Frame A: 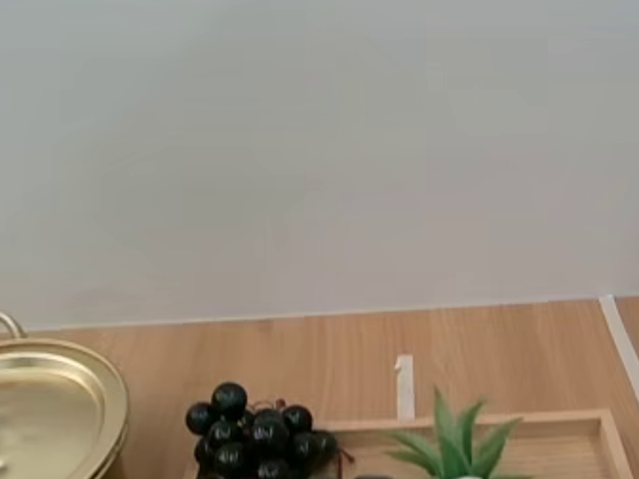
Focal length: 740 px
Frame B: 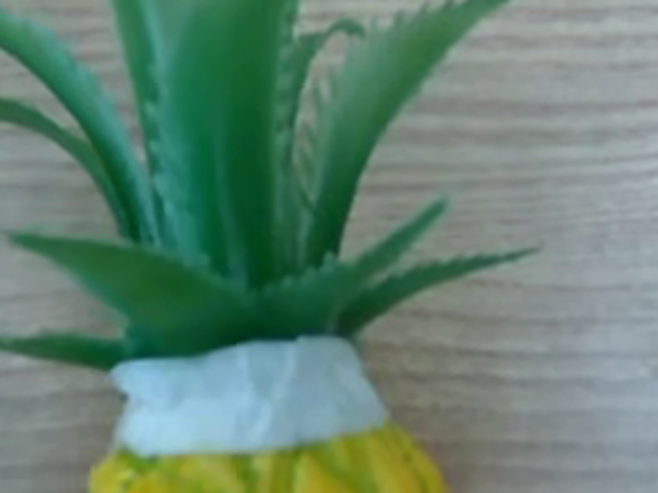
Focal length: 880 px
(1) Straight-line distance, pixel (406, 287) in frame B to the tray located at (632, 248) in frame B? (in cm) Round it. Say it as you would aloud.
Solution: six centimetres
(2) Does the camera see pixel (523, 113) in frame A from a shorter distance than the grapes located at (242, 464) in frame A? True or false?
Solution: false
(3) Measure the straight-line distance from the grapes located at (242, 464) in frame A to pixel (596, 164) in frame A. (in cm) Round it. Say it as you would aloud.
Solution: thirty-two centimetres
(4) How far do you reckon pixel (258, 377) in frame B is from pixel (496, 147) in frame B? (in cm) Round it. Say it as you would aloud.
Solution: seven centimetres
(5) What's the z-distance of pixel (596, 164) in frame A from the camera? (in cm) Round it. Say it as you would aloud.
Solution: fifty-two centimetres
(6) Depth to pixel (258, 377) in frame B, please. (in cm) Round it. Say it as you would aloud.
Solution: nine centimetres
